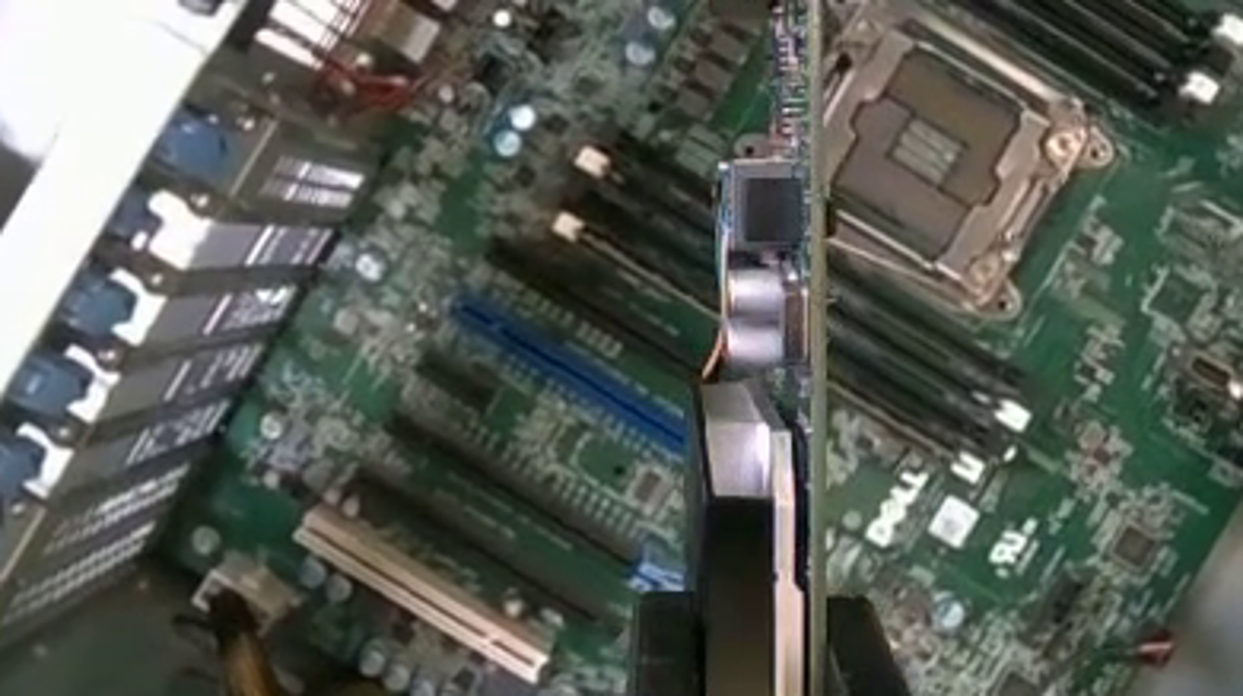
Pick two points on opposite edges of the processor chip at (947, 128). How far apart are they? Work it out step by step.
True size ≈ 7.6 cm
Edges: (884, 262), (990, 41)
Size in pixels = √((990 - 884)² + (262 - 41)²) = 245 px
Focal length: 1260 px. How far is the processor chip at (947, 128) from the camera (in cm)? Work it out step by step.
Distance = focal length · true size / size in pixels = 1260 · 7.6 / 245 = 39.1 cm
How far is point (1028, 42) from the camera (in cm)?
38.8
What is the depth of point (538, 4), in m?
0.390
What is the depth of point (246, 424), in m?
0.389
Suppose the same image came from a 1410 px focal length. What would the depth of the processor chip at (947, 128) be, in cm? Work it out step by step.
Distance = focal length · true size / size in pixels = 1410 · 7.6 / 245 = 43.7 cm
